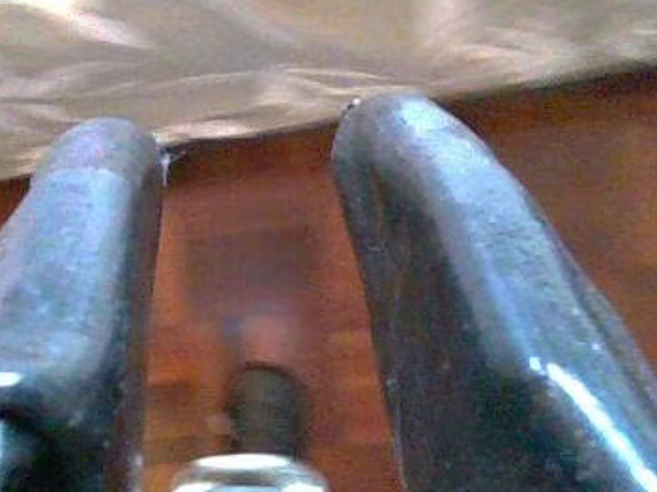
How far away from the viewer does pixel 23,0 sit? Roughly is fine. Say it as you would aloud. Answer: Twenty-nine centimetres.
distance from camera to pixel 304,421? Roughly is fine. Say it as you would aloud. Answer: Sixty-eight centimetres.
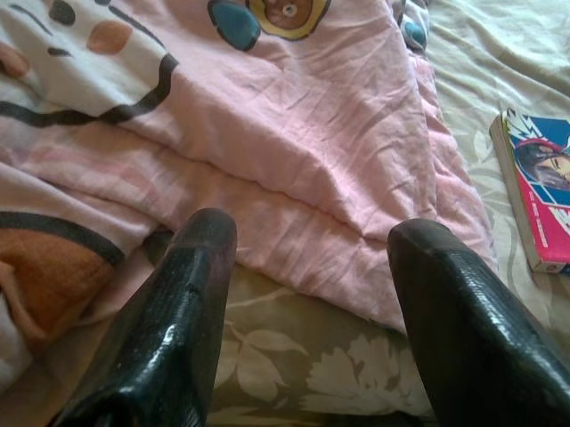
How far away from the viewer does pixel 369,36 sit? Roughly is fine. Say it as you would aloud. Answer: Thirty-one centimetres.
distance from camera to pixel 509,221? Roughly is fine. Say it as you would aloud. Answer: Twenty-eight centimetres.
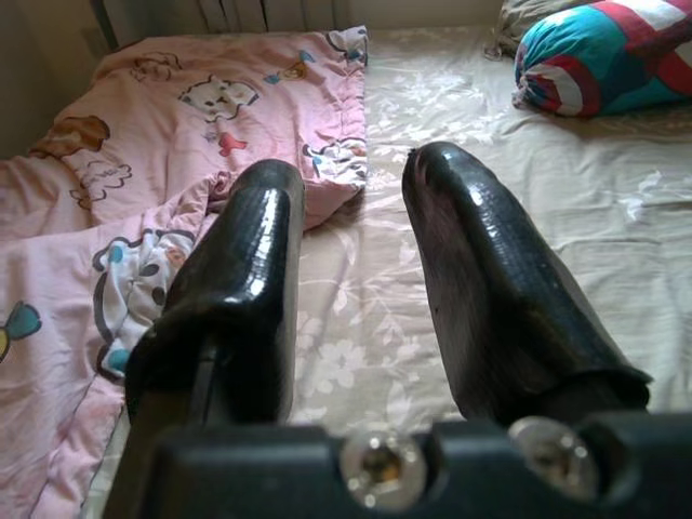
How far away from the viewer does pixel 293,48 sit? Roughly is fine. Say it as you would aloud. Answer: One hundred ten centimetres.
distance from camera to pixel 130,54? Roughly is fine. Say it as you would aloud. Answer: One hundred ten centimetres.
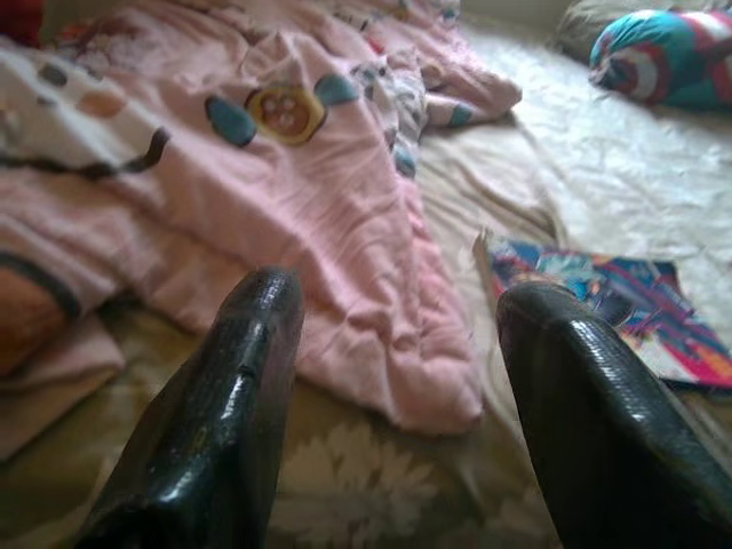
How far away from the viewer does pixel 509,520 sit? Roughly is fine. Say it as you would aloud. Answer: Thirty-two centimetres.
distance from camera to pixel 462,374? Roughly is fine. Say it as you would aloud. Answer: Thirty centimetres.
